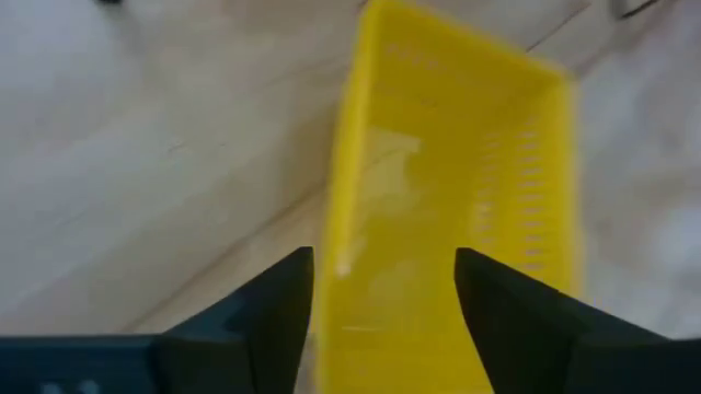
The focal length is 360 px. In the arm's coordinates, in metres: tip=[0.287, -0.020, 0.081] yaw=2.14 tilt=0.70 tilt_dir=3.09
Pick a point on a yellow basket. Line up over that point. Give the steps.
Yellow basket: pixel (454, 163)
Spot straight below the gripper: (303, 268)
Gap right in the picture ≈ 0.089 m
Gap up in the picture ≈ 0.063 m
Picture right, in the arm's axes = (cos(yaw), sin(yaw)) = (cos(2.14), sin(2.14)) = (-0.539, 0.842)
Picture up, in the arm's axes = (-sin(yaw), cos(yaw)) = (-0.842, -0.539)
Move = gap right * picture right + gap up * picture up = 0.089 * (-0.539, 0.842) + 0.063 * (-0.842, -0.539) = (-0.101, 0.041) m
New position = tip + move = (0.287, -0.020) + (-0.101, 0.041) = (0.186, 0.021) m
Length of the move = sqrt((-0.101)^2 + 0.041^2) = 0.109 m
Lined up before the move (within 0.02 m)? 0.109 >= 0.02, so no
